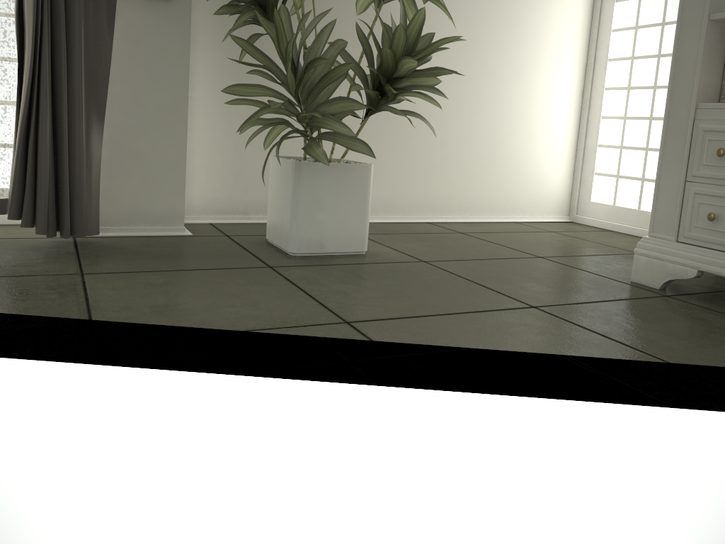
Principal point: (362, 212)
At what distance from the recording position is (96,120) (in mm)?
2244

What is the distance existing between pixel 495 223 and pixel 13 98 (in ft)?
8.22

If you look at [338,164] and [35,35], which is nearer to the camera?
[35,35]

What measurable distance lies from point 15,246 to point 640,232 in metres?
3.05

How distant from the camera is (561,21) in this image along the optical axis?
3.71 metres

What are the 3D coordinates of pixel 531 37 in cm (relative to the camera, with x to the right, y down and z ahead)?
(98, -101, 363)

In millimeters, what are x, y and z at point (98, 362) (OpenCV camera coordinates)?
(-620, 351, 1469)

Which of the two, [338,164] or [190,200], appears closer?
[338,164]

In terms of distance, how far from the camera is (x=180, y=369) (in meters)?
1.46

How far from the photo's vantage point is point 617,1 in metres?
3.66

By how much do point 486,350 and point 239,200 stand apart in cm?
163

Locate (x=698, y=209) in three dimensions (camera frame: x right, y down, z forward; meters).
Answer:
(1.13, -0.01, 2.11)

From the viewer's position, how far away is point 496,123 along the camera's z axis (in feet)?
11.8

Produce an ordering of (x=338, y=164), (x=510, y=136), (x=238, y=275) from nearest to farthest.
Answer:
1. (x=238, y=275)
2. (x=338, y=164)
3. (x=510, y=136)

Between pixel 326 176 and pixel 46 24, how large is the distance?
104 centimetres

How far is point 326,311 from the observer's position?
5.46 feet

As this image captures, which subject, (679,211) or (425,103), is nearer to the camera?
(679,211)

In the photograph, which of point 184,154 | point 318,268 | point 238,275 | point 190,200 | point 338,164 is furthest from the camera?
point 190,200

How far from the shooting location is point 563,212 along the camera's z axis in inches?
155

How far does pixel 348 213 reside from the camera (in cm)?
240

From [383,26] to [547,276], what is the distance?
43.4 inches

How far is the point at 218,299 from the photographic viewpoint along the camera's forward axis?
5.59 feet

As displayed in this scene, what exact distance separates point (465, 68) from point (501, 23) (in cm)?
35
